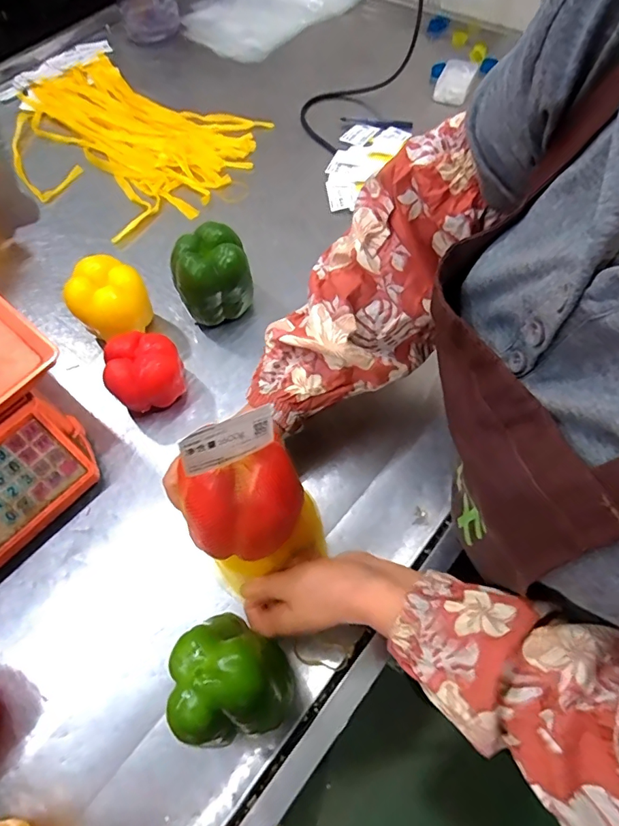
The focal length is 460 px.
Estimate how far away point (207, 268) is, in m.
0.511
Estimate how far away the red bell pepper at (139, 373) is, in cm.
50.4
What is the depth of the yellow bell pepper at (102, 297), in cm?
54.3
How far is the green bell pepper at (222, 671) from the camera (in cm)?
32.6
